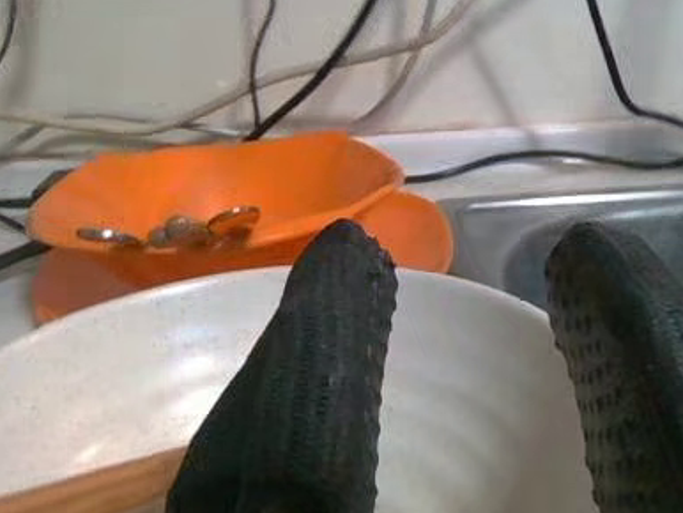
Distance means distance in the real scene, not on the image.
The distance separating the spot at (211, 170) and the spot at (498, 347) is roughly 303 mm.
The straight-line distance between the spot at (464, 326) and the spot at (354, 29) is 309 mm.
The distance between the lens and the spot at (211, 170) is 456 mm.
